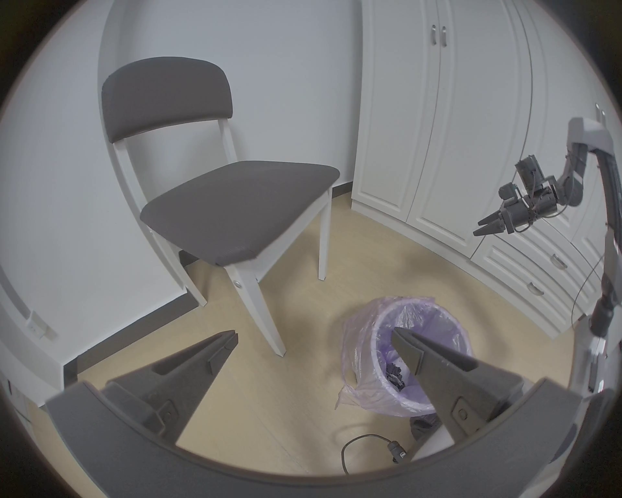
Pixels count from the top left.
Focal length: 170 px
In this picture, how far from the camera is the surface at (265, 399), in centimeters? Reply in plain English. The estimated depth of the surface at (265, 399) from the camera is 35.6 centimeters.
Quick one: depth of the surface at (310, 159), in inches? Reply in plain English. The distance from the camera to the surface at (310, 159) is 37.1 inches.
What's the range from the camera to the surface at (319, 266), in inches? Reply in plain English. The range from the camera to the surface at (319, 266) is 25.0 inches.
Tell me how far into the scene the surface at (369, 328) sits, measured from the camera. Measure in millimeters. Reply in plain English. The range from the camera to the surface at (369, 328) is 297 millimeters.
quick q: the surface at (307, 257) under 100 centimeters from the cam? yes
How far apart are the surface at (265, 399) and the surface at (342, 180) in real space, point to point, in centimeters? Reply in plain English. Straight-line distance, the surface at (265, 399) to the surface at (342, 180): 136.4 centimeters.
